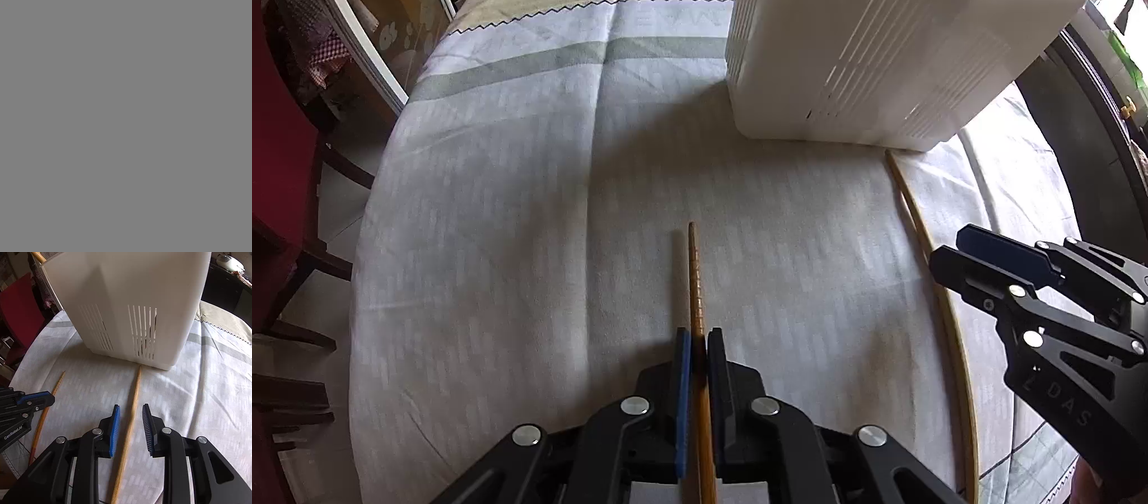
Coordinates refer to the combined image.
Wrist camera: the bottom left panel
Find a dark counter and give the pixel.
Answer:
[246, 296]

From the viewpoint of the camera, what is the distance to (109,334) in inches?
5.07

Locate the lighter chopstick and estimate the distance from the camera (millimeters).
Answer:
(133, 407), 143 millimeters

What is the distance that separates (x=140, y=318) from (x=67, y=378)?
14.7cm

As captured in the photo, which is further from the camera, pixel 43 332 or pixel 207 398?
pixel 43 332

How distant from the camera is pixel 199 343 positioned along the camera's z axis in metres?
0.172

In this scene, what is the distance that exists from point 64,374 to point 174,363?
169mm

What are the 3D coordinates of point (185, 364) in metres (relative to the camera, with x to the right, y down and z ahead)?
(0.087, -0.019, 0.159)

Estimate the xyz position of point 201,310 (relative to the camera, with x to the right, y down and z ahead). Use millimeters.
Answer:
(181, -167, 215)

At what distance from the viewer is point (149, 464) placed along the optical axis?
0.363ft

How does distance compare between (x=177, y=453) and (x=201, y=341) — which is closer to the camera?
(x=177, y=453)

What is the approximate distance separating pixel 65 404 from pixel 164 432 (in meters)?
0.144

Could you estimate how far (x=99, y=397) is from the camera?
0.513ft

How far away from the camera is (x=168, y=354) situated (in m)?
0.124

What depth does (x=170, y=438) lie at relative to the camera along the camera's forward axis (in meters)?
0.066

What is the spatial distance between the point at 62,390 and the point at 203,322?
11.79 inches

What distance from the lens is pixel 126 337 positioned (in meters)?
0.123

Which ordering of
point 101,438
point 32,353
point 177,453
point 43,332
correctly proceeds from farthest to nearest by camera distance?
point 43,332 > point 32,353 > point 101,438 > point 177,453

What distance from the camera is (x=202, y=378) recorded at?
0.145 m
